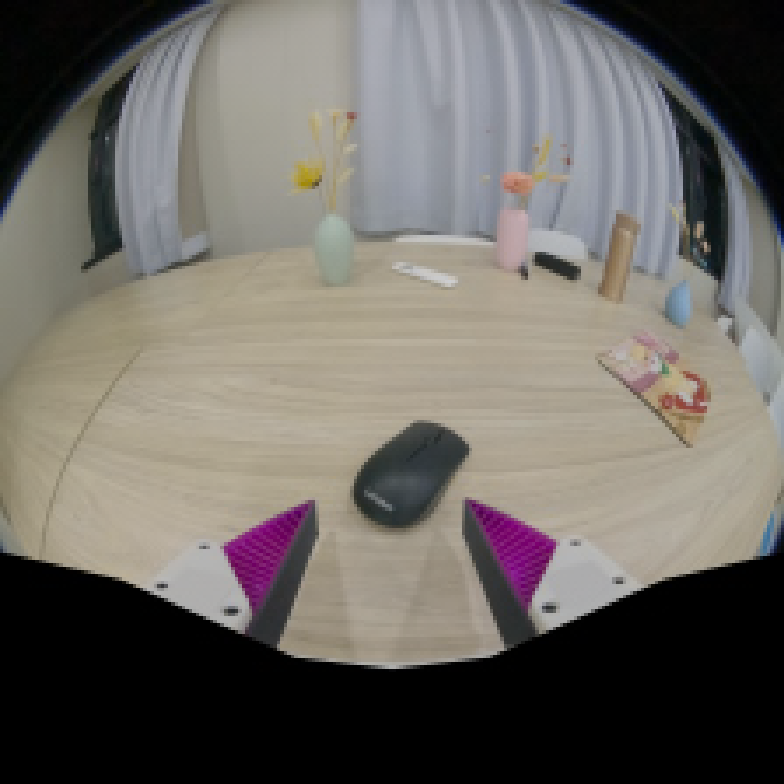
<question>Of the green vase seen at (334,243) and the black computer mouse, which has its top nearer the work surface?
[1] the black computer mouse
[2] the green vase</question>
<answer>1</answer>
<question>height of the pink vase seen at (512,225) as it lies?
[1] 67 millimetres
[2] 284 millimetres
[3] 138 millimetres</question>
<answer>3</answer>
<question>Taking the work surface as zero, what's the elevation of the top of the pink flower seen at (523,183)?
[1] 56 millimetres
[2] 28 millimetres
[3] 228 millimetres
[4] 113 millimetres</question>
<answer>3</answer>
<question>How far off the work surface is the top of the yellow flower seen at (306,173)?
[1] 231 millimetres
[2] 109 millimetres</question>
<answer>1</answer>
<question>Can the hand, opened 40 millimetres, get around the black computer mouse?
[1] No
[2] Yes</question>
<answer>1</answer>
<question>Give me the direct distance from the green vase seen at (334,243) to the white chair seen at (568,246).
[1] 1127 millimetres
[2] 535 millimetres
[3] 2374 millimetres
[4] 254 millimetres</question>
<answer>1</answer>
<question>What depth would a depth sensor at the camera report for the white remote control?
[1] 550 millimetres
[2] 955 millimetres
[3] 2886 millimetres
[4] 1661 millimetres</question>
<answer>1</answer>
